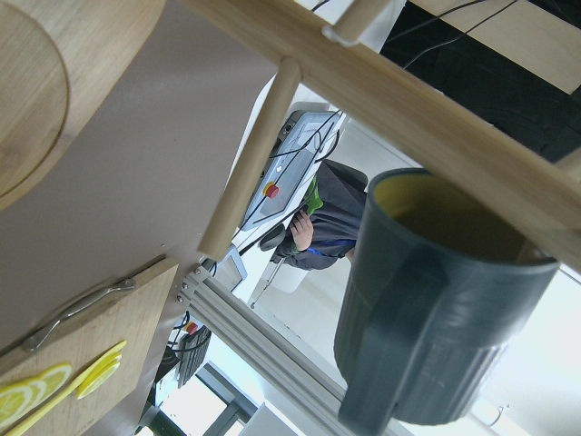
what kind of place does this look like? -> it looks like an indoor lab or workspace with a grey tabletop, metal framing and equipment around.
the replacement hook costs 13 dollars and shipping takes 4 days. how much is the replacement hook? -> the replacement hook costs 13 dollars.
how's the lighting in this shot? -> bright, with washed-out areas in the background
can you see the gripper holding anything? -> no, there aren't any gripper fingers clearly in view, so i can't see it holding anything.
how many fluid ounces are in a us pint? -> there are 16 fluid ounces in a us pint.
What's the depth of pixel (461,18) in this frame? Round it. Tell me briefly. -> Roughly 33 inches from the viewpoint.
